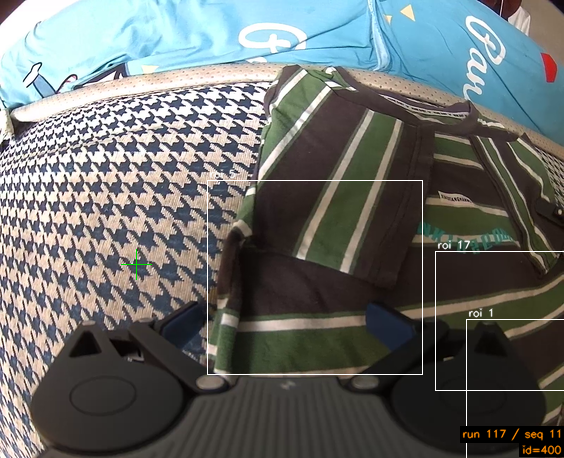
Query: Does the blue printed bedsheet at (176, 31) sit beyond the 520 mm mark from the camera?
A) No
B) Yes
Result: A
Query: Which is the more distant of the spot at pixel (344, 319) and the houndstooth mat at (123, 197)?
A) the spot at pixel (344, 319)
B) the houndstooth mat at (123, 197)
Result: B
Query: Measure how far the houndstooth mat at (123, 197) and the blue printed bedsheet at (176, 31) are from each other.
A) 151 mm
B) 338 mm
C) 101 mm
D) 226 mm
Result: D
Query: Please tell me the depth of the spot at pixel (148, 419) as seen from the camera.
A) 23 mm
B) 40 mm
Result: B
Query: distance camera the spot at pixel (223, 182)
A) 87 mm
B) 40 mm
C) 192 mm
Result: C
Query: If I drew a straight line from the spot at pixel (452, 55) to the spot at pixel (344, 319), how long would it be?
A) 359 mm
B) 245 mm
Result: A
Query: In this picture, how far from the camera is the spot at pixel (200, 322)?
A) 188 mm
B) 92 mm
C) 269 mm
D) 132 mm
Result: D
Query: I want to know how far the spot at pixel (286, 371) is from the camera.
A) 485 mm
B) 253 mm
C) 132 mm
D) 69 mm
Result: C
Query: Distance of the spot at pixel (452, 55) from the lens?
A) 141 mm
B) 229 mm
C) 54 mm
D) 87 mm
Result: B
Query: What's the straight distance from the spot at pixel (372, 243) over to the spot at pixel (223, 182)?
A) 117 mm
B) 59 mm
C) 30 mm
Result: A
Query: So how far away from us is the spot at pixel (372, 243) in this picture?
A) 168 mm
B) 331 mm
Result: A
